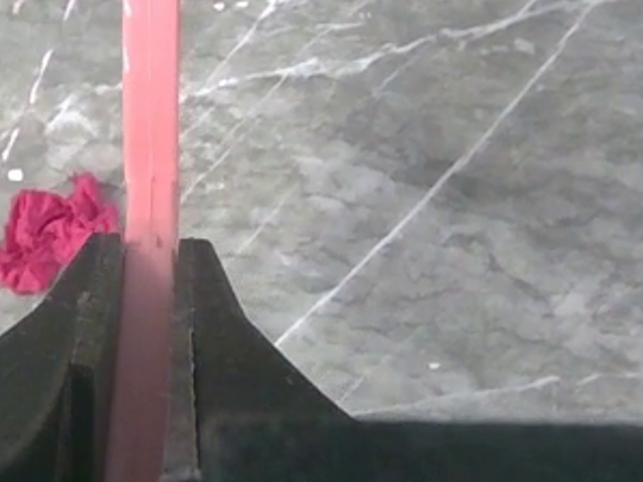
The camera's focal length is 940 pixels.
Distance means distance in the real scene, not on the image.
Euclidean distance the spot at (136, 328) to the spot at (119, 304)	0.3 in
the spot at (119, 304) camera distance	4.4 in
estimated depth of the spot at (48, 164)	16.3 in
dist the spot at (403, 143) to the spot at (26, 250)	6.6 in
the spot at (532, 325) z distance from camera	15.3 in
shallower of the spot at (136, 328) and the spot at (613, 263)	the spot at (136, 328)
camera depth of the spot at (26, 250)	15.6 in
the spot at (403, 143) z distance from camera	15.7 in
